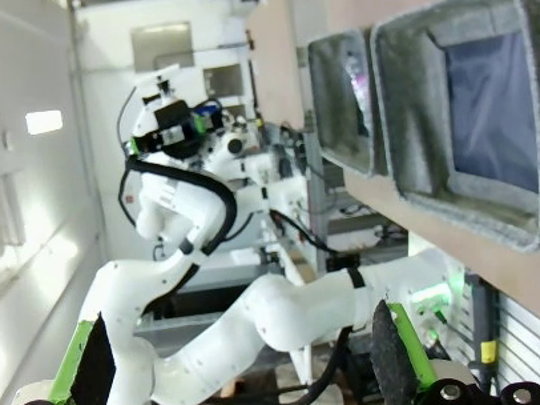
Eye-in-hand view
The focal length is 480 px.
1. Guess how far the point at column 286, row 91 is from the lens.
1.98 m
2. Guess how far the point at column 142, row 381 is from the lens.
0.82 m
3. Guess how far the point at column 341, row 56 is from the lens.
0.91 m
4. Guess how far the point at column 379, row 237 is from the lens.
2.34 m
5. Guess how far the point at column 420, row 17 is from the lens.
0.50 m
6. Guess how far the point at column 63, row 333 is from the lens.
3.99 m
